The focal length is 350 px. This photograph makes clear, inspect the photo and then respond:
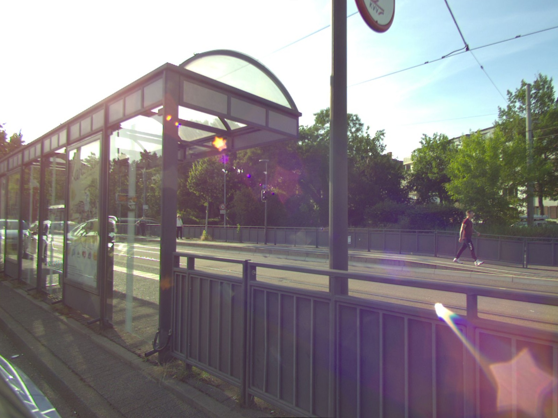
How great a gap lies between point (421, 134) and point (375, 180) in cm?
642

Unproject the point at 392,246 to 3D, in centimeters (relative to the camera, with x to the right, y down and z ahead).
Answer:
(466, 148, 1405)

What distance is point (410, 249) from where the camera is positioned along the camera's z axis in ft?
44.3

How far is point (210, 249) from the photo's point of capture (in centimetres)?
1790

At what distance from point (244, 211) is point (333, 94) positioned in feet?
99.1

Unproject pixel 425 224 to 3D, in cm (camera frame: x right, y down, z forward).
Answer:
(999, 104, 2316)

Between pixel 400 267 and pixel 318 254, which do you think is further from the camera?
pixel 318 254

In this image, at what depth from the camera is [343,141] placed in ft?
6.28

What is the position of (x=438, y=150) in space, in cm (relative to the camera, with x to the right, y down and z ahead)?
(1388, -494, 2965)

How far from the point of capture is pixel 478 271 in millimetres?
9034

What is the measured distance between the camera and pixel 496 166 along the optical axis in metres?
20.3

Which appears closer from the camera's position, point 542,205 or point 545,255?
point 545,255

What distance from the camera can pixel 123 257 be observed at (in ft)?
49.3

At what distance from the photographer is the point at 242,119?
12.3 ft

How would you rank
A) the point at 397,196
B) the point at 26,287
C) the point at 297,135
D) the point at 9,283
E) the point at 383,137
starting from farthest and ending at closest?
the point at 383,137 > the point at 397,196 > the point at 9,283 > the point at 26,287 > the point at 297,135

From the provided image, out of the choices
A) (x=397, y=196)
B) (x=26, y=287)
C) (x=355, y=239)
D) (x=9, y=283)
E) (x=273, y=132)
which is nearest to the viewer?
(x=273, y=132)

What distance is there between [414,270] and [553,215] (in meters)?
44.3

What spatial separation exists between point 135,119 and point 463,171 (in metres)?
23.3

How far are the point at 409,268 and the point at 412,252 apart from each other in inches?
119

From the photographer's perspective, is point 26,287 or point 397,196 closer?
point 26,287

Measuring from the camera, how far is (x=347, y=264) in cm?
1212

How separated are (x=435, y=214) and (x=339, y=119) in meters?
23.5

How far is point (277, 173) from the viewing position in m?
28.3
